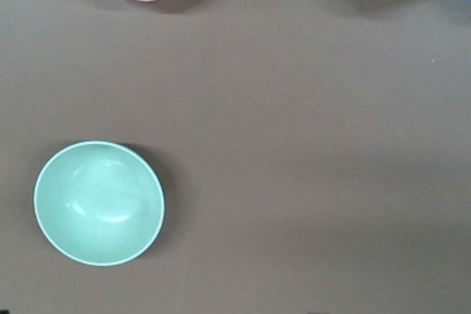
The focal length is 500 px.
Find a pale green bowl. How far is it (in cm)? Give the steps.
Pixel: (97, 204)
Edges: (34, 203), (164, 203)
Span in the image = 164 − 34 = 130 px
Real span ≈ 13.5 cm
Distance from the camera = focal length × real span ÷ span in the image = 500 × 13.5 ÷ 130 = 51.9 cm
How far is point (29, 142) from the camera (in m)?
0.561
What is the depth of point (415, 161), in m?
0.545
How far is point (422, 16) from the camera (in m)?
0.514
